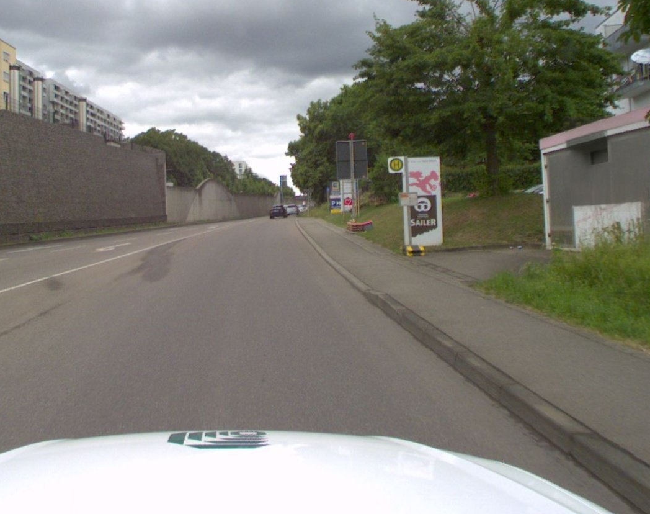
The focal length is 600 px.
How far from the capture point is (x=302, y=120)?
70.8 metres

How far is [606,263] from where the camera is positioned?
806cm

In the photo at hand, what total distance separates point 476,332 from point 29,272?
10662 mm

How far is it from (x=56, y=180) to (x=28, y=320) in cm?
2535

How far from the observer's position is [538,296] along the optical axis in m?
8.46

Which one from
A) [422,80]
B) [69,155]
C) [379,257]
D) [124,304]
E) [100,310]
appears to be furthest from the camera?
[69,155]

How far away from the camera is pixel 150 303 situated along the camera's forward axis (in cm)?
892

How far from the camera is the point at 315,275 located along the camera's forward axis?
12.6 m

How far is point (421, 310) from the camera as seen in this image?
8005 mm

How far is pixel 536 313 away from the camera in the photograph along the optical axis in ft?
25.1

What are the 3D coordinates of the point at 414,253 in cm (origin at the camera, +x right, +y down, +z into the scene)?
(207, -13, 1576)

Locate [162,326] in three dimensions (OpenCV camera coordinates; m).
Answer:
(-2.04, 0.85, 7.29)

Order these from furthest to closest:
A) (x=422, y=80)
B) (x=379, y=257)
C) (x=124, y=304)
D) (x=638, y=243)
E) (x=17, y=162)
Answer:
(x=17, y=162) → (x=422, y=80) → (x=379, y=257) → (x=124, y=304) → (x=638, y=243)

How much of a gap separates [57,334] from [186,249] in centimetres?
1287

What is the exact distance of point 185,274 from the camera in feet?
42.2

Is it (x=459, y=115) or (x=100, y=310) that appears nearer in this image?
(x=100, y=310)

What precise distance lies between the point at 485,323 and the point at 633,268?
172 centimetres

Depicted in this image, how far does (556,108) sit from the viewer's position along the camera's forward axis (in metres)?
21.5

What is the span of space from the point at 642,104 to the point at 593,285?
17.1 ft

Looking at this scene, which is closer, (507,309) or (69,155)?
(507,309)

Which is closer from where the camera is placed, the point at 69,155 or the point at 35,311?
the point at 35,311

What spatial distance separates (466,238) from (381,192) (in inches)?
672

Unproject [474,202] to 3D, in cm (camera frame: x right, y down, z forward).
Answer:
(441, -174, 1980)
